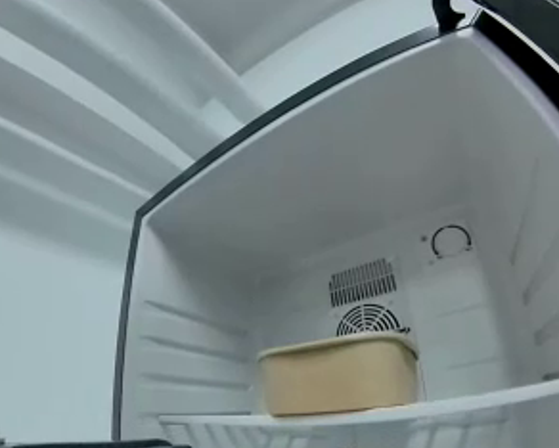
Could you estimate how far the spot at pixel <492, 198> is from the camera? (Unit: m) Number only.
0.259
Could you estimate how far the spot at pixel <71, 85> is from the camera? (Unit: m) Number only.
0.865
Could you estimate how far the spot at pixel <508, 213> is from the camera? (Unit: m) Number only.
0.228
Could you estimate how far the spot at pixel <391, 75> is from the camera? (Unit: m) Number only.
0.229
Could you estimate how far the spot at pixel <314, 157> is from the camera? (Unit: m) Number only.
0.293
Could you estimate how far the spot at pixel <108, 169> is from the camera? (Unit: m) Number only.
1.024
